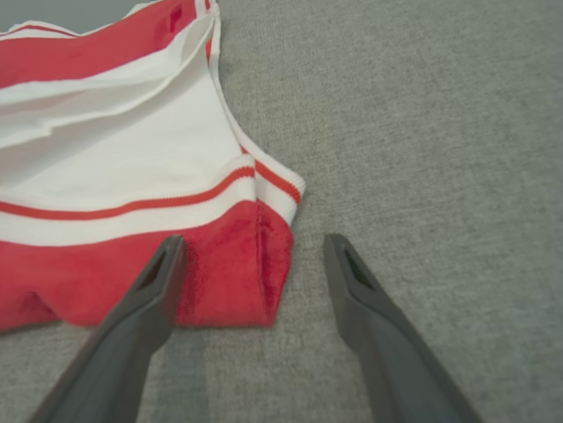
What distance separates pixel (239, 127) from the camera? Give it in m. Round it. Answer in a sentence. Pixel (239, 127) lies at roughly 0.13 metres from the camera.
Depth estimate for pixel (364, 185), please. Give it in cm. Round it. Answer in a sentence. The camera is separated from pixel (364, 185) by 11 centimetres.
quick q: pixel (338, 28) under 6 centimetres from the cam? No.
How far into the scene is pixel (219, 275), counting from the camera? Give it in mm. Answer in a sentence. The range from the camera to pixel (219, 275) is 92 millimetres.
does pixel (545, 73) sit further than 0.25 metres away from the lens No.
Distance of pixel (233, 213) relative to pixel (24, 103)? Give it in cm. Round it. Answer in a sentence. Between pixel (24, 103) and pixel (233, 213), the distance is 9 centimetres.
